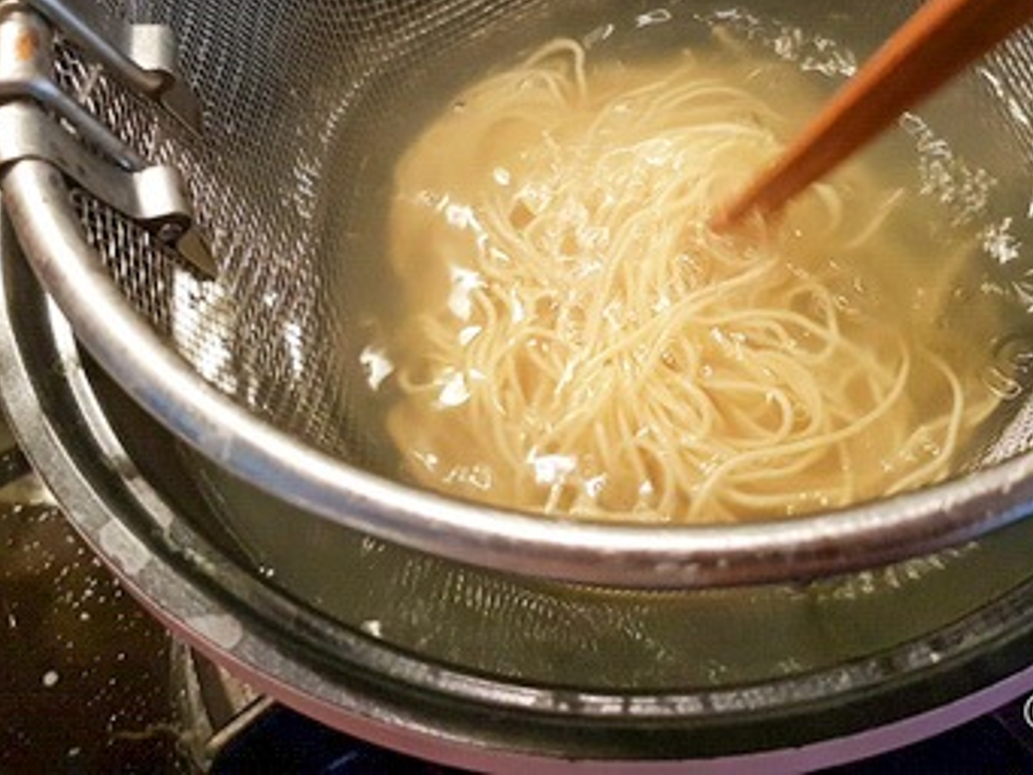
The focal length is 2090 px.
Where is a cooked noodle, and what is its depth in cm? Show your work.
Location: (658, 307)
Edge pixels: (392, 222), (992, 404)
Size in pixels = √((992 − 392)² + (404 − 222)²) = 627 px
Physical size ≈ 10.0 cm
Depth = focal length × physical size / size in pixels = 2090 × 10.0 / 627 = 33.3 cm
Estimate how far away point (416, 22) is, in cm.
36.6
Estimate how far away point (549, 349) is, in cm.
33.2
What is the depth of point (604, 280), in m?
0.34
